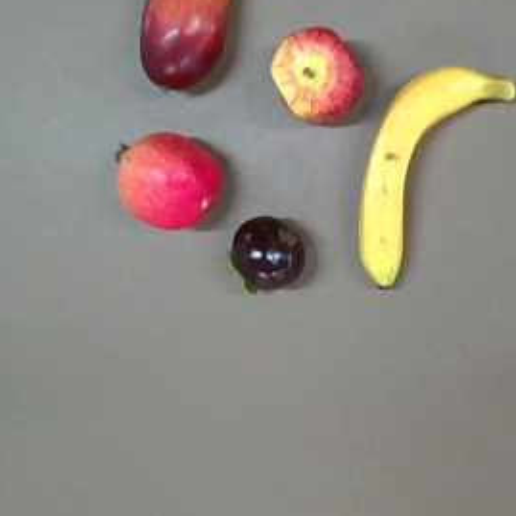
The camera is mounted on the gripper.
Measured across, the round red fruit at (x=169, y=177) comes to 3.1 in.
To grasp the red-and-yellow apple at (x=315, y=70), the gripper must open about 2.4 in.
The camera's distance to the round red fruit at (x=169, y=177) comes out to 22.6 in.
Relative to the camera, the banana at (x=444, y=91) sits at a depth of 22.6 in.
